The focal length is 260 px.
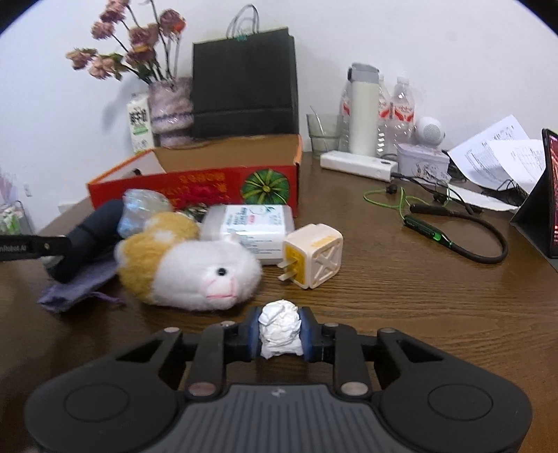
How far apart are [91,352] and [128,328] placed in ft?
0.132

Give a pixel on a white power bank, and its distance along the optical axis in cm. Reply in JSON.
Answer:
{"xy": [359, 166], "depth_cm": 45.2}

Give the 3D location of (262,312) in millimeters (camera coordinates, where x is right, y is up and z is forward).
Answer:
(-9, -31, 128)

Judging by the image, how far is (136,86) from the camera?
24.36 inches

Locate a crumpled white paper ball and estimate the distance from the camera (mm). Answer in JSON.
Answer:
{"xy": [280, 329], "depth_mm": 121}

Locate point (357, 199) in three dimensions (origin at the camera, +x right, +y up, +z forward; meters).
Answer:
(0.115, 0.076, 0.369)

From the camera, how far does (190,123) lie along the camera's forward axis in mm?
588

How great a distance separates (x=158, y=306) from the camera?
0.200 meters

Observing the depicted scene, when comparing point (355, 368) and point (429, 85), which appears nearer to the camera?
point (355, 368)

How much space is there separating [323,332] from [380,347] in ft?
0.082

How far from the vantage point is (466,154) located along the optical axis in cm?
50.7

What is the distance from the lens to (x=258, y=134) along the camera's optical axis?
563mm

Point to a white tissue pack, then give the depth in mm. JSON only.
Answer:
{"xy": [255, 227], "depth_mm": 222}

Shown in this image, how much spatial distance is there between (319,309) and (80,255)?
25.7 centimetres

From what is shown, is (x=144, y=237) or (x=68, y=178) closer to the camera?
(x=144, y=237)

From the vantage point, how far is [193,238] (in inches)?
8.31

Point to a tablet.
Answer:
(548, 195)

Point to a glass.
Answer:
(323,134)

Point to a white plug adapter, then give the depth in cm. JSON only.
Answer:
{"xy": [314, 256], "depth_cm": 19.5}

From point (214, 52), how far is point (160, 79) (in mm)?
160

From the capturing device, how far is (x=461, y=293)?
19.6 cm

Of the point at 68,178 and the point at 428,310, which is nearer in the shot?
the point at 428,310

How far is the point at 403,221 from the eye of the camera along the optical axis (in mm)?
300
